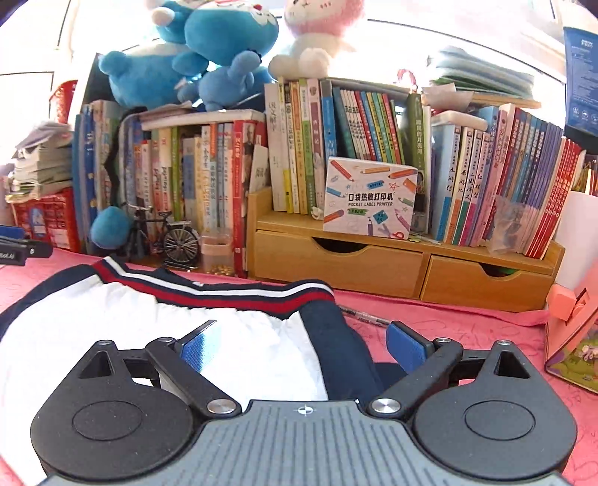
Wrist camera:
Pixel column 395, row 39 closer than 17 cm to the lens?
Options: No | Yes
No
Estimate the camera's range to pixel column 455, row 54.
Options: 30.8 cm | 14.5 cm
30.8 cm
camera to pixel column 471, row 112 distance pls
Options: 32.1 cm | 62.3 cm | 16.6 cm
32.1 cm
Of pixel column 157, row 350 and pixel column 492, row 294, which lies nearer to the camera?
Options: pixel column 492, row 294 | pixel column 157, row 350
pixel column 157, row 350
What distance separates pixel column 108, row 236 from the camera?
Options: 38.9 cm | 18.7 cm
38.9 cm
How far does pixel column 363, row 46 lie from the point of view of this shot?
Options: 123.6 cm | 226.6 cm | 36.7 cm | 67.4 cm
36.7 cm
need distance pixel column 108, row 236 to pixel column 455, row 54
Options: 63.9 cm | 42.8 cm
63.9 cm
